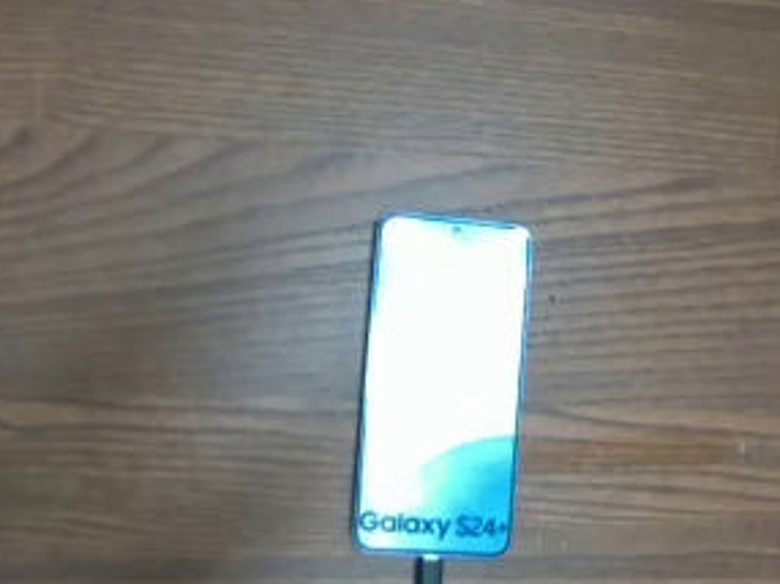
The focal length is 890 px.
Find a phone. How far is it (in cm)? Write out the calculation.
Pixel: (445, 361)
Opposite edges: (430, 553), (454, 218)
Size in pixels = sqrt((454 - 430)^2 + (553 - 218)^2) = 336 px
True size ≈ 15.7 cm
Distance = focal length * true size / size in pixels = 890 * 15.7 / 336 = 41.6 cm
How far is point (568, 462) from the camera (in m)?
0.435
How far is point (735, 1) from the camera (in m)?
0.469
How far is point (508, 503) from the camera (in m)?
0.419
